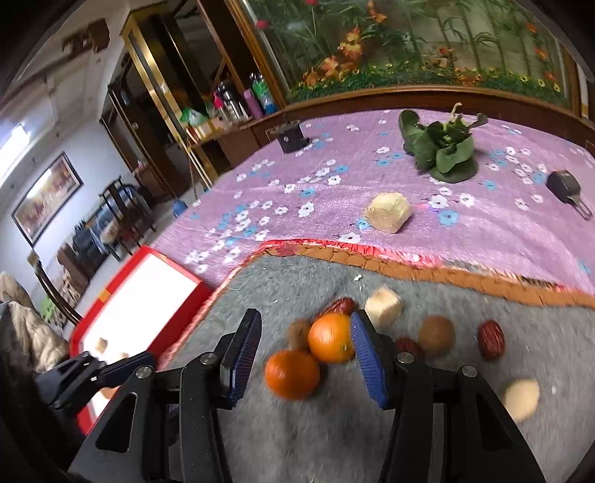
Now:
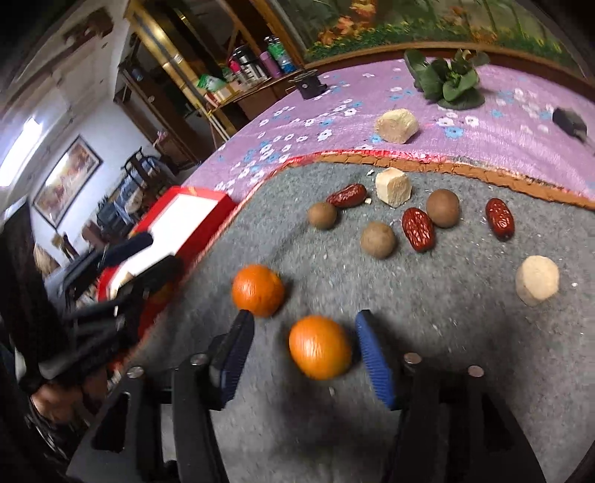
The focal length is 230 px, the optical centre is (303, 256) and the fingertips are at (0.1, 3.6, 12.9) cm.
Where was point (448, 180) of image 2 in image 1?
[442, 292]
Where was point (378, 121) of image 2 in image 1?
[368, 208]
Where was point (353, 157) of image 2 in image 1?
[338, 254]
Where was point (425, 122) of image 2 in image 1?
[417, 202]
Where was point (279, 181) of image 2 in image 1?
[257, 274]
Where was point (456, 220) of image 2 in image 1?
[448, 348]
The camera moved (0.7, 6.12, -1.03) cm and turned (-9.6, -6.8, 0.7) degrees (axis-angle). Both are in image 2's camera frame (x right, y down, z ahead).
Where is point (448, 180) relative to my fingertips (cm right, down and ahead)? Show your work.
Match in image 1: (442, 292)
Lens distortion: too large to triangulate
Depth by eye ≈ 14.6 cm
Right of the camera ≈ 11.4 cm
Down from the camera ≈ -5.9 cm
From the fingertips = (right, down, depth) − fingertips = (11.4, -5.9, 14.6) − (0.1, 3.6, 12.9) = (11.3, -9.5, 1.7) cm
Would the fingertips close on that exact spot? no
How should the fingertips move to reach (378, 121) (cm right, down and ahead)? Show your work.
Match in image 1: (368, 208)
Lens distortion: too large to triangulate
Depth by eye ≈ 20.3 cm
Right of the camera ≈ 7.9 cm
Down from the camera ≈ -14.2 cm
From the fingertips = (right, down, depth) − fingertips = (7.9, -14.2, 20.3) − (0.1, 3.6, 12.9) = (7.8, -17.8, 7.4) cm
Would the fingertips close on that exact spot? no
